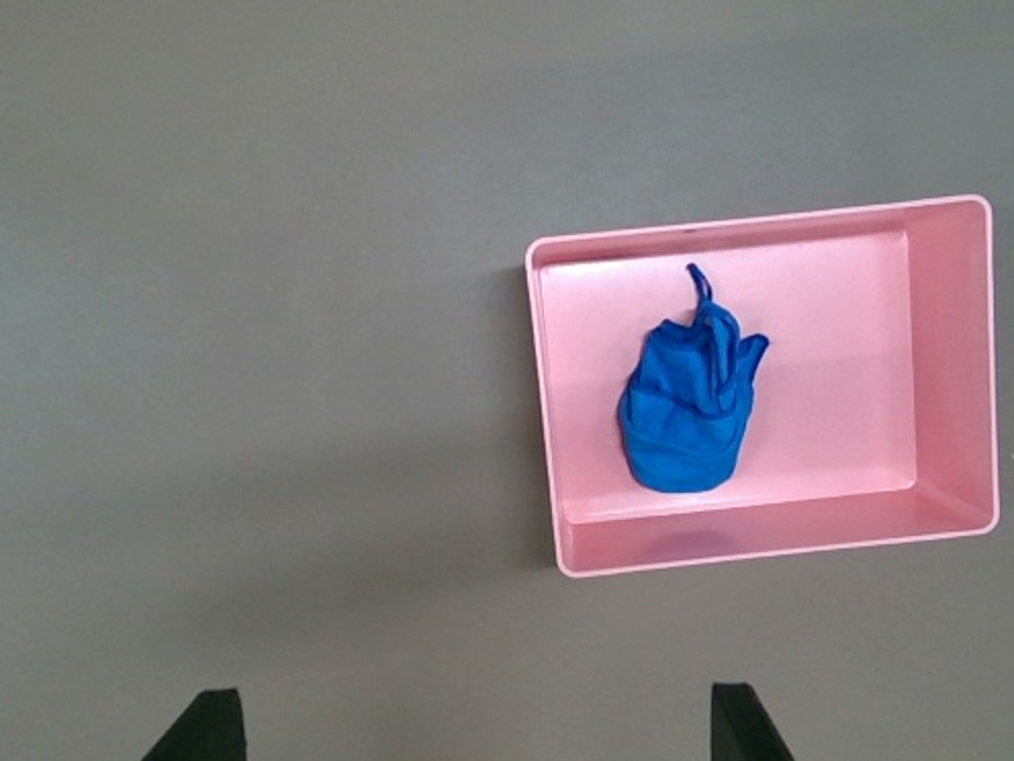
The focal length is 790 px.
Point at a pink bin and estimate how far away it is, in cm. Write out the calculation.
Position in the image: (771, 543)
Edges: (542, 409), (993, 362)
Apparent size = √((993 − 542)² + (409 − 362)²) = 453 px
True size ≈ 33.3 cm
Distance = focal length × true size / apparent size = 790 × 33.3 / 453 = 58.1 cm
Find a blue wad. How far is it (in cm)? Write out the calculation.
Position in the image: (689, 401)
Edges: (662, 492), (714, 299)
Apparent size = √((714 − 662)² + (492 − 299)²) = 200 px
True size ≈ 16.0 cm
Distance = focal length × true size / apparent size = 790 × 16.0 / 200 = 63.2 cm
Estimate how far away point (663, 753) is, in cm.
69.2
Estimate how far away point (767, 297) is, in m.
0.64
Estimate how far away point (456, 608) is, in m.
0.67
